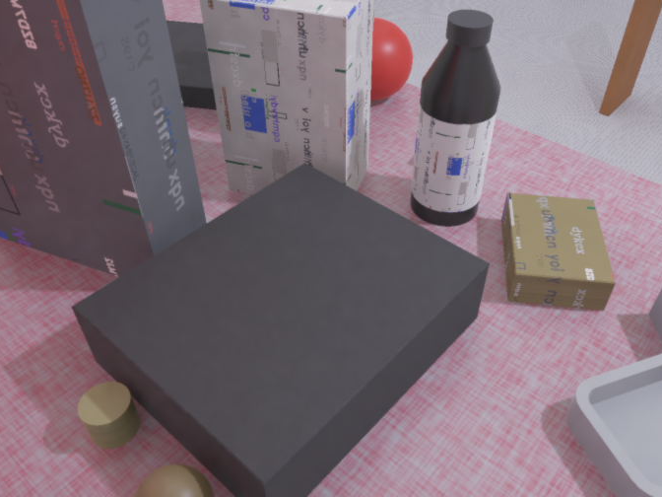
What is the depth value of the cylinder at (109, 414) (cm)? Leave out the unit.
34.4
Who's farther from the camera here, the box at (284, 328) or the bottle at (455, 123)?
bottle
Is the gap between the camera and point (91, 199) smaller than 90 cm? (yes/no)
yes
